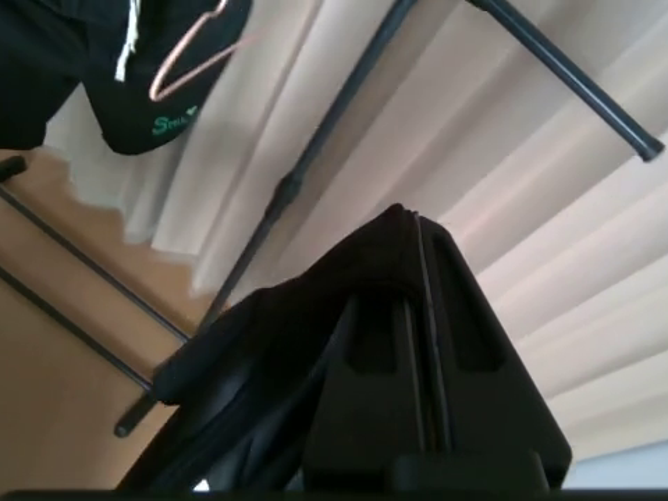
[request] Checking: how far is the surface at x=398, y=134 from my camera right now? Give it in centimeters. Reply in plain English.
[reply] The camera sees the surface at x=398, y=134 at a depth of 87.8 cm.
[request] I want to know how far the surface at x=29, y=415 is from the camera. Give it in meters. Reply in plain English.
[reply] From the lens, the surface at x=29, y=415 is about 1.116 m away.
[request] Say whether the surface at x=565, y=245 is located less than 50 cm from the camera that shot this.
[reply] No
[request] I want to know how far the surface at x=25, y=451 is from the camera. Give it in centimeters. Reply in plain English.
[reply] The camera is separated from the surface at x=25, y=451 by 107.6 cm.
